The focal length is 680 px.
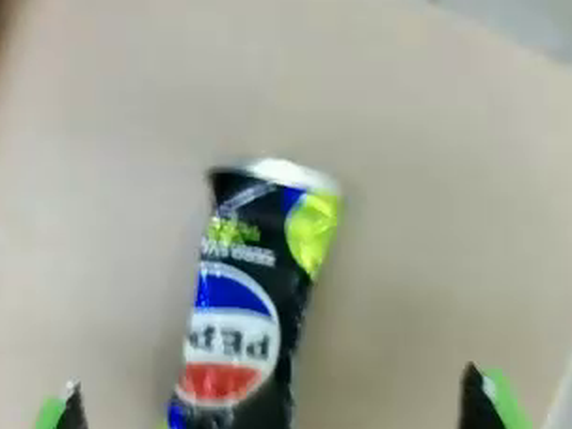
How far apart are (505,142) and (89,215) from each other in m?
0.175

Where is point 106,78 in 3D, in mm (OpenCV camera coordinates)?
(-72, -55, 266)

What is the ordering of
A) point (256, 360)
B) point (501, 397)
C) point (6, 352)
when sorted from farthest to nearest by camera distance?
point (6, 352) → point (256, 360) → point (501, 397)

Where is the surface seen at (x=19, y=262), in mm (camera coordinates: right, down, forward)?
(-107, 19, 263)

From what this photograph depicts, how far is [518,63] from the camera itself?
0.282 meters

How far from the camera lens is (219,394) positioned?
22.2cm

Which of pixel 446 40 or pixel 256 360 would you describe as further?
pixel 446 40

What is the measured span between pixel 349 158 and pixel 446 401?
110 millimetres

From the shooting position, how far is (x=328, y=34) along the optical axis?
10.78 inches

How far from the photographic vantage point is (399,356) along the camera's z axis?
27.6cm

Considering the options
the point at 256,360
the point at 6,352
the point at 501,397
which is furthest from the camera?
the point at 6,352

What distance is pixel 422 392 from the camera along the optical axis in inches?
10.91

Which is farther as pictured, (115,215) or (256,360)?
(115,215)

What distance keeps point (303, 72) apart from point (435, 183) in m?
0.070

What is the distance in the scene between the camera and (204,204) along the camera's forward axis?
26.9 centimetres

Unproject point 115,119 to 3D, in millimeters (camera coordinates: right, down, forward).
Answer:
(-68, -38, 266)

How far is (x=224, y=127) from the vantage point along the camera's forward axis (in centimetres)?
27.0

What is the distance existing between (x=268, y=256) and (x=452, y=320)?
0.318 ft

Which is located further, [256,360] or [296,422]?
[296,422]

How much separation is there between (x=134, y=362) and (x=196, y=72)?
0.391ft

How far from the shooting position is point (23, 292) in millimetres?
263

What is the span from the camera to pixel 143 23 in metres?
0.267

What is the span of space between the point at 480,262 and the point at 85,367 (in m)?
0.169
